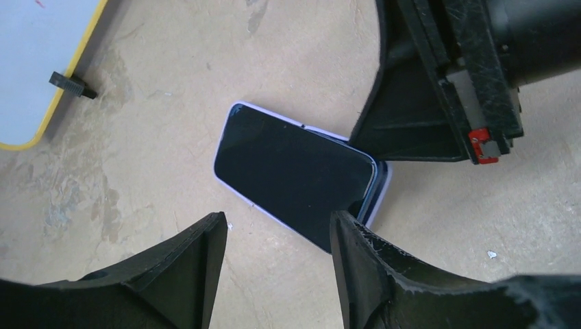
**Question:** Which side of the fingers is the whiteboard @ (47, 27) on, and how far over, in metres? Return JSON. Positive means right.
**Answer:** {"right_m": -0.239}

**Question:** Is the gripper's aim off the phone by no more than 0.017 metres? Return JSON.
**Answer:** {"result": false}

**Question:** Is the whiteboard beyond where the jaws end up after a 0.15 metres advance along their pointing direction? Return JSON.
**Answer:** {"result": true}

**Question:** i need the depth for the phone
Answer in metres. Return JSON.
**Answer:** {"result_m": 0.218}

